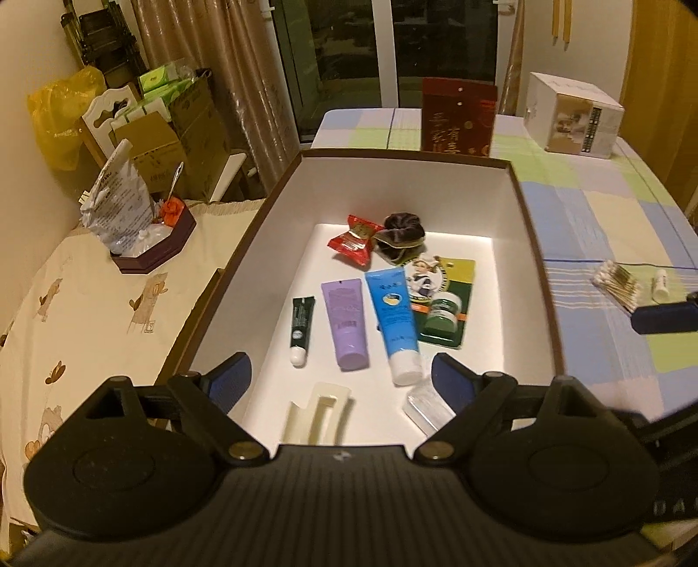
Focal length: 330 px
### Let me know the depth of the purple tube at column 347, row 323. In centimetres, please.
31.0 centimetres

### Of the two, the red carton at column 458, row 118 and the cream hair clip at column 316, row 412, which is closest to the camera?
the cream hair clip

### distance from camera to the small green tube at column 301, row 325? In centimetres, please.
33.1 centimetres

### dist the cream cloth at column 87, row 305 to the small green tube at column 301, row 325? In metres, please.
0.895 metres

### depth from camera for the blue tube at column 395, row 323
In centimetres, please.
31.1 centimetres

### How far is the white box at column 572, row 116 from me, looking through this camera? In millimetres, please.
451 millimetres

